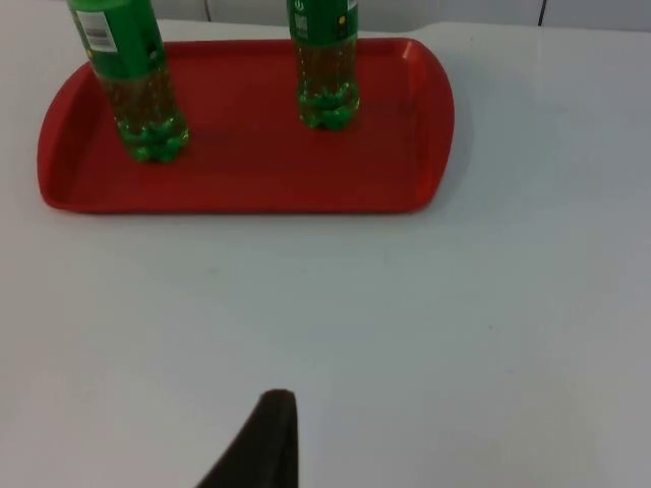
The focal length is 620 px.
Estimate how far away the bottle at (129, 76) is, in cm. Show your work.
Physical size ~ 5.6 cm
Edges: (103, 86), (167, 63)
Size in the image = sqrt((167 - 103)**2 + (86 - 63)**2) = 68 px
Distance = focal length * physical size / size in the image = 620 * 5.6 / 68 = 51.1 cm
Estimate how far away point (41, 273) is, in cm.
51.0
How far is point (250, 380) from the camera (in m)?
0.434
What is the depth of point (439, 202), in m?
0.533
